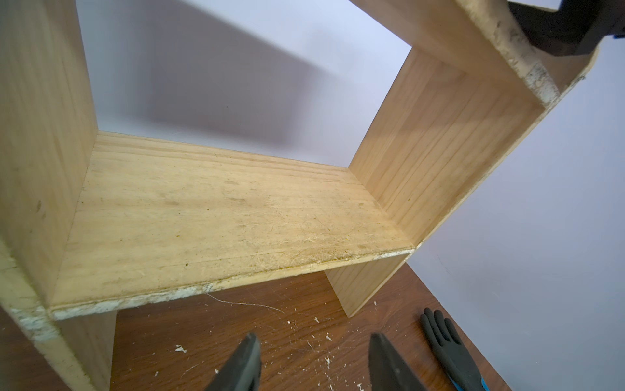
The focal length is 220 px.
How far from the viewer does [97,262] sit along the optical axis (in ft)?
0.485

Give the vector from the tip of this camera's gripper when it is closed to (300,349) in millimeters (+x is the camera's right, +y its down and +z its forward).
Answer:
(-21, 165, 274)

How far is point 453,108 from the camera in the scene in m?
0.275

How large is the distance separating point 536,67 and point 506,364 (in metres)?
0.635

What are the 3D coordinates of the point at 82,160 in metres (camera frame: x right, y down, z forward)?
(-0.193, -0.041, 0.184)

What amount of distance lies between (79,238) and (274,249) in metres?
0.142

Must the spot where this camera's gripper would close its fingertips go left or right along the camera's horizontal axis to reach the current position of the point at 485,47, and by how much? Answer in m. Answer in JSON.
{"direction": "right", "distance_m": 0.125}

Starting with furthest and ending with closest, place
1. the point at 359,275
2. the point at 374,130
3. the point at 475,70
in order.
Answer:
the point at 359,275, the point at 374,130, the point at 475,70

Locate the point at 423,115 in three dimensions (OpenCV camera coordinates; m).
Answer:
(0.154, -0.126, 0.305)

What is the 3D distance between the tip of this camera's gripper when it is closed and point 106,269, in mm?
150

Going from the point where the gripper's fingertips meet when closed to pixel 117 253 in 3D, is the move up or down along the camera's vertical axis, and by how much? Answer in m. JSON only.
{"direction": "up", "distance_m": 0.023}

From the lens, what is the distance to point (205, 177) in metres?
0.247

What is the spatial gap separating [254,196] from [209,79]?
0.881 feet

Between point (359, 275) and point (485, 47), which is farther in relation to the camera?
point (359, 275)

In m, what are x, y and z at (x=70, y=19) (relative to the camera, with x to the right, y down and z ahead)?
(-0.197, -0.148, 0.179)

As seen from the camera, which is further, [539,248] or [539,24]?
[539,248]

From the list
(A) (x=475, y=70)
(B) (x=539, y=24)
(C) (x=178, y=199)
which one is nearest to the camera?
(B) (x=539, y=24)

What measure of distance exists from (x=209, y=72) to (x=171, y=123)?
0.374ft

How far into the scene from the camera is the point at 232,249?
0.197m

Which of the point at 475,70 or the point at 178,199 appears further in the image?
the point at 475,70

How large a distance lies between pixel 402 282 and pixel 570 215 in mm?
354

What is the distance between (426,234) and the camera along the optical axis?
308 millimetres

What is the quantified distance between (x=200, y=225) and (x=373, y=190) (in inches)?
10.97

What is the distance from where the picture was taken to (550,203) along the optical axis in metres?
0.444

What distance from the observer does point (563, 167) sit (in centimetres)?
42.6

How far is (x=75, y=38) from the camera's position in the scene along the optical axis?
0.613 feet

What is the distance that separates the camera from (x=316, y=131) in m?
0.567
